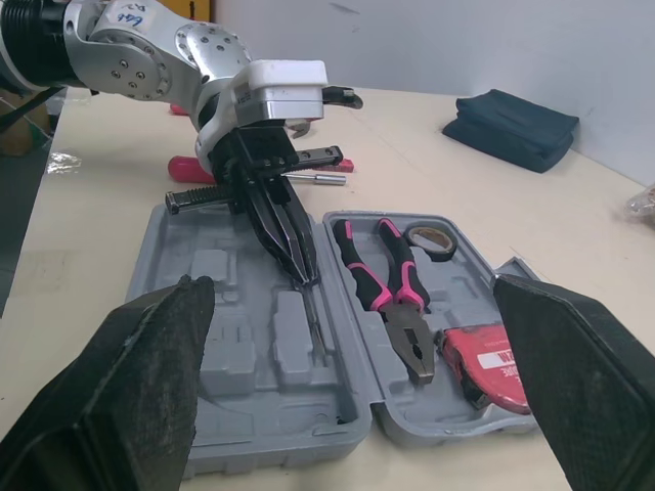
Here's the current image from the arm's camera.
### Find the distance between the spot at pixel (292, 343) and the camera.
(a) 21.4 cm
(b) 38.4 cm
a

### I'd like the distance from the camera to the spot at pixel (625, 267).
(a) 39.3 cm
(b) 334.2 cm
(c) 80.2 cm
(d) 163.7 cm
a

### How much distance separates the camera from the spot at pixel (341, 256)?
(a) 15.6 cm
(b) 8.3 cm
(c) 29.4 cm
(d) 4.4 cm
c

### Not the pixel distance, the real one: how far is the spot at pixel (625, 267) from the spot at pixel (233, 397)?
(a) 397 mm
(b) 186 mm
a

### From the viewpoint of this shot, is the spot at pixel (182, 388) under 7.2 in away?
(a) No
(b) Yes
b

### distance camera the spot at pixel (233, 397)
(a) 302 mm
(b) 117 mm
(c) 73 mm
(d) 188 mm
d

